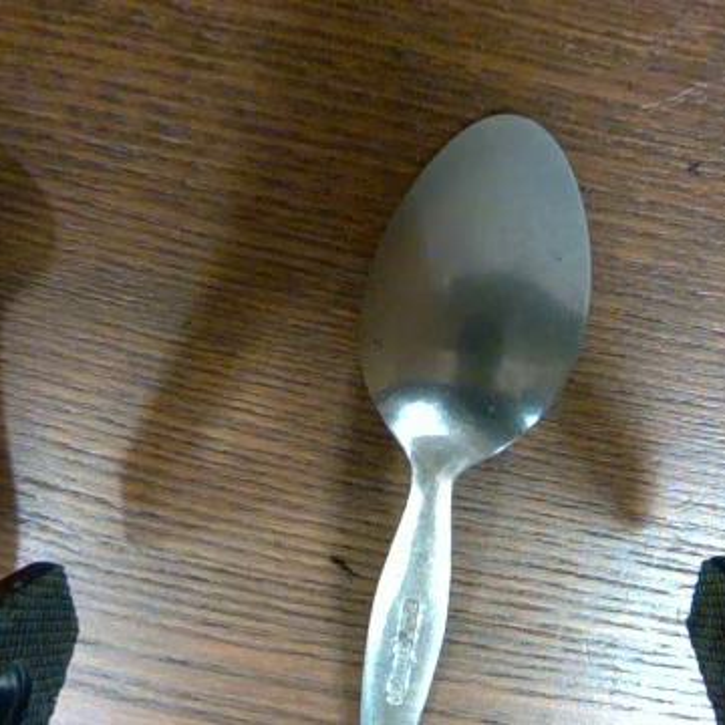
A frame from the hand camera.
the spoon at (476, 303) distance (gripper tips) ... 4.5 cm.
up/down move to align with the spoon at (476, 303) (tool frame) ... Up: 4.3 cm.
